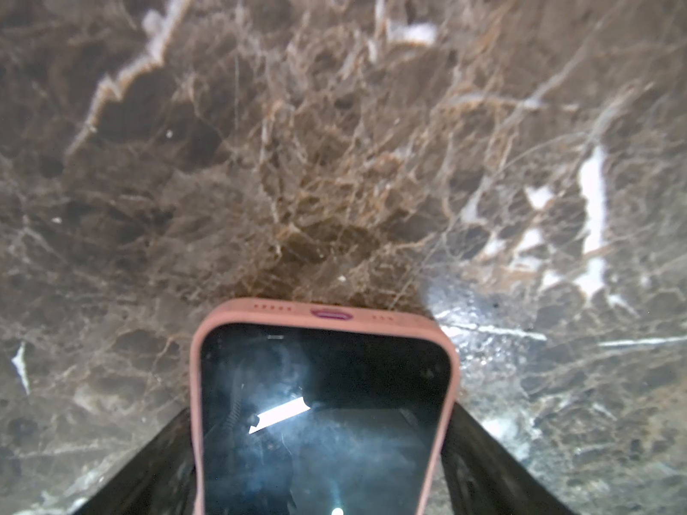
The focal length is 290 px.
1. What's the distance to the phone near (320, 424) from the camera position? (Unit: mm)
83 mm
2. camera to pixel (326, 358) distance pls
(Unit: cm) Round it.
8 cm
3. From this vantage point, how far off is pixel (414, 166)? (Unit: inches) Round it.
3 in
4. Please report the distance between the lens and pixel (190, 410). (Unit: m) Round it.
0.09 m
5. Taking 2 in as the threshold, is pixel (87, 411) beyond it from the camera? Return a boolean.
True
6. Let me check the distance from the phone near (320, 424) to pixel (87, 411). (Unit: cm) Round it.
8 cm
